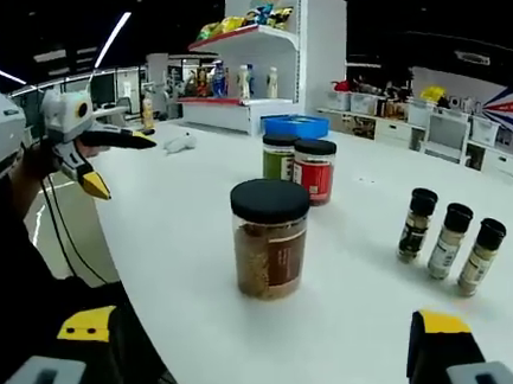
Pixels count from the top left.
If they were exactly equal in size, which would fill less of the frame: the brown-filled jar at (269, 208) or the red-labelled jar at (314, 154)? the red-labelled jar
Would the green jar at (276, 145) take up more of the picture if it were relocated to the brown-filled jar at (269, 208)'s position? yes
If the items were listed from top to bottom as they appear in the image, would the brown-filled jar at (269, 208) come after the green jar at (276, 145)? yes
